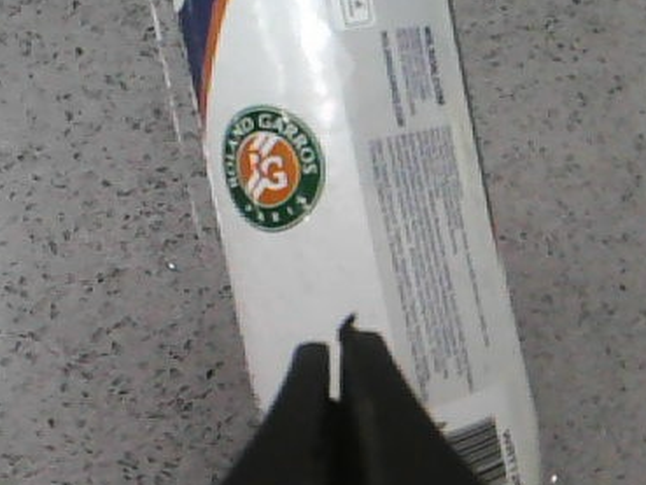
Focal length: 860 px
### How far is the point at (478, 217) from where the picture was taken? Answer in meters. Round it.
It's 0.22m away.

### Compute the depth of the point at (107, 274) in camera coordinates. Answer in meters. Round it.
Approximately 0.26m.

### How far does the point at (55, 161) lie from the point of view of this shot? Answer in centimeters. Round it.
The depth is 25cm.

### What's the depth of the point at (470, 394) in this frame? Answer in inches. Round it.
Somewhere near 8in.

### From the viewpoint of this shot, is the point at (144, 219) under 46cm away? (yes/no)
yes

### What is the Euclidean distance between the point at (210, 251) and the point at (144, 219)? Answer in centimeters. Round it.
Straight line: 2cm.

